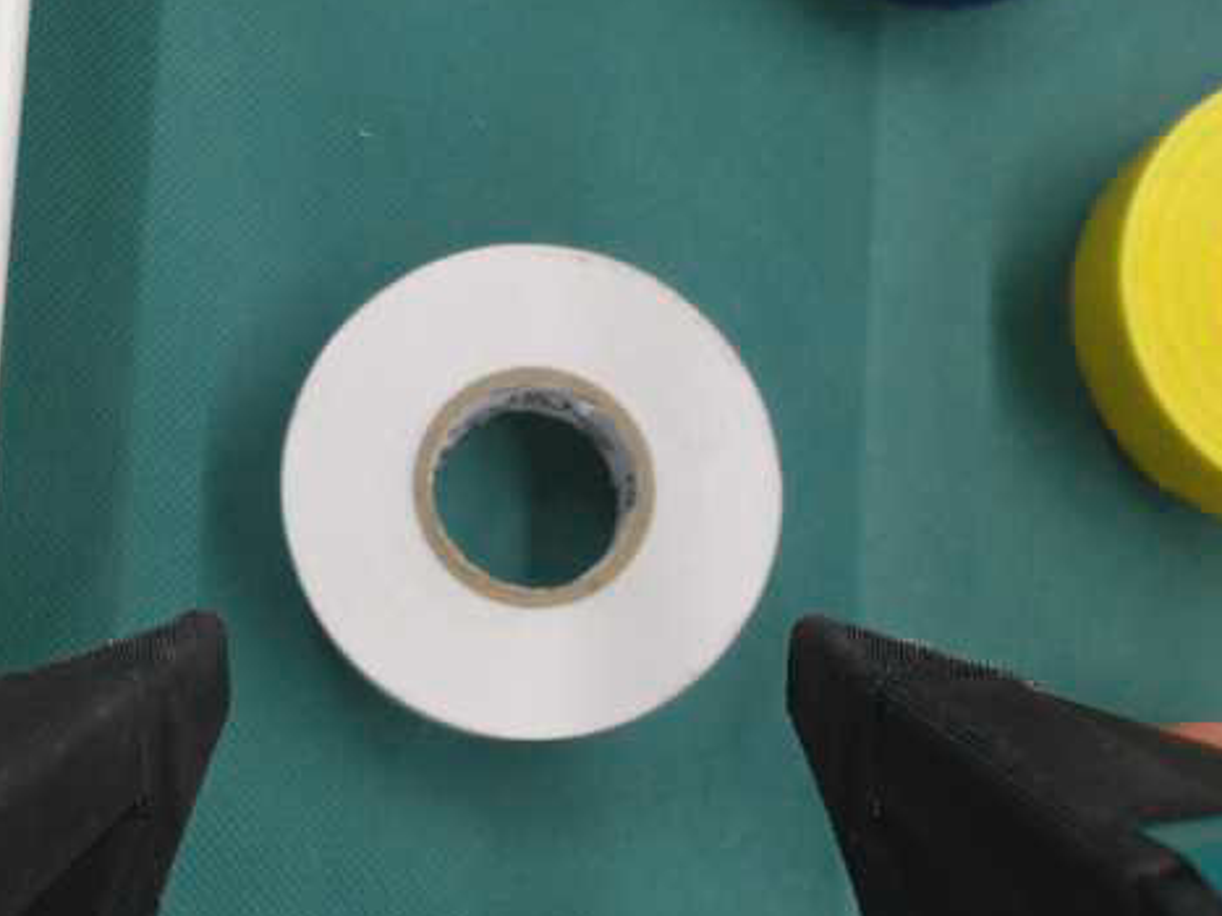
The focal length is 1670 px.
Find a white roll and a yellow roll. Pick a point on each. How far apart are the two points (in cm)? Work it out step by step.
White roll: at (561, 333), depth ≈ 25.6 cm
Yellow roll: at (1207, 406), depth ≈ 26.4 cm
Offset across the image ≈ 10.4 cm
Depth offset = 26.4 − 25.6 = 0.8 cm
Distance = √(offset across the image² + depth offset²) = √(10.4² + 0.8²) = 10.4 cm
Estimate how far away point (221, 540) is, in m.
0.265
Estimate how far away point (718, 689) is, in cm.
27.0
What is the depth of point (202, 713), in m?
0.158
